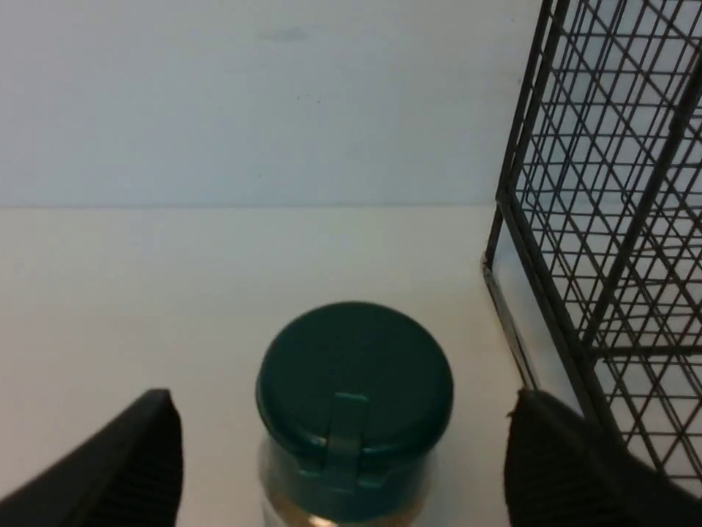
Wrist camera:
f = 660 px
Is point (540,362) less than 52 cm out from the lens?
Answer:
yes
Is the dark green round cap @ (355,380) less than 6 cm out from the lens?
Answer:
no
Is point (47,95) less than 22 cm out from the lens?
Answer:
no
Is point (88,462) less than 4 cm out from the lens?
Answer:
no
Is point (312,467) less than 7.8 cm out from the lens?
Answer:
no
